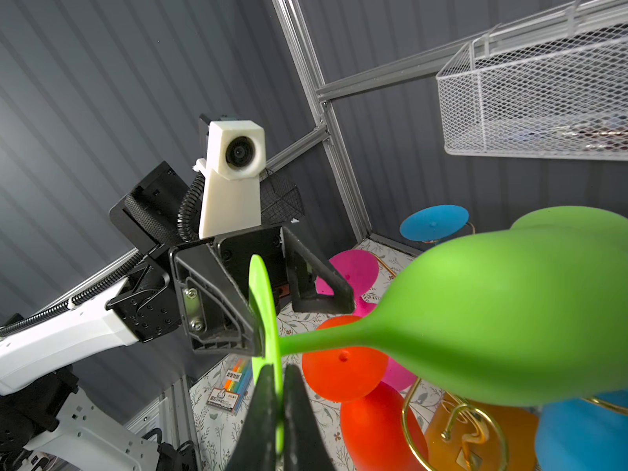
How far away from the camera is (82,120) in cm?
48.9

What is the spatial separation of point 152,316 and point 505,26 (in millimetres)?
566

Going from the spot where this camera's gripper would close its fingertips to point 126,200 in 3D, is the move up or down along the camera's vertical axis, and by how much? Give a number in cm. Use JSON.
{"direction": "up", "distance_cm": 7.7}

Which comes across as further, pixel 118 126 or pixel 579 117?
pixel 118 126

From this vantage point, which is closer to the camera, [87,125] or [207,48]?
[87,125]

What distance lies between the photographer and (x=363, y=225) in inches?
38.37

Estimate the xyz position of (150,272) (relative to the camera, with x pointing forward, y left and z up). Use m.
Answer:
(0.250, 0.166, -0.035)

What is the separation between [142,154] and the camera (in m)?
0.56

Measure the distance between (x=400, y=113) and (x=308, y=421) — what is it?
25.51 inches

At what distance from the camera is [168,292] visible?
24.4cm

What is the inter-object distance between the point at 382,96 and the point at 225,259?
581mm

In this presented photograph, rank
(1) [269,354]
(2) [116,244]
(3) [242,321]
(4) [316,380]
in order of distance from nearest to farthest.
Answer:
(1) [269,354] < (3) [242,321] < (4) [316,380] < (2) [116,244]

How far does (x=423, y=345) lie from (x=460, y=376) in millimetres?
16

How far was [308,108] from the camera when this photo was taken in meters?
0.77

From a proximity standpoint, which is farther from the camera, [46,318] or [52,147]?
[52,147]

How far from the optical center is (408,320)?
0.390 feet

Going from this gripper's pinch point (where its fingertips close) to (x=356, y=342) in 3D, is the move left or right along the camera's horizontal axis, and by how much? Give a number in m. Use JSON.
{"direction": "right", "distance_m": 0.031}

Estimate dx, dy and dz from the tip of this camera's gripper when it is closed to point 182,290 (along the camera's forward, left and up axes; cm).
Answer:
(6.5, 7.0, 1.6)

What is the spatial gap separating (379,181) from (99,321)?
0.72m

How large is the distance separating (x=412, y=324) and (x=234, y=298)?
0.270 ft

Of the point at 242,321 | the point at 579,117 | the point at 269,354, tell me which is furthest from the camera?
the point at 579,117

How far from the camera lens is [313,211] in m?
0.87

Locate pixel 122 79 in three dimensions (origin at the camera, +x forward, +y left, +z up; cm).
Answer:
(51.1, 41.0, 31.2)

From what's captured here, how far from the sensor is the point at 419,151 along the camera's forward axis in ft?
2.07

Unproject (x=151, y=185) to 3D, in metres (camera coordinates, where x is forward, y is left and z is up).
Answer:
(0.211, 0.141, 0.040)

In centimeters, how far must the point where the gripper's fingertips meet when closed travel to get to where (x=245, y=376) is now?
66.0

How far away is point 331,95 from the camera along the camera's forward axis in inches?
27.79
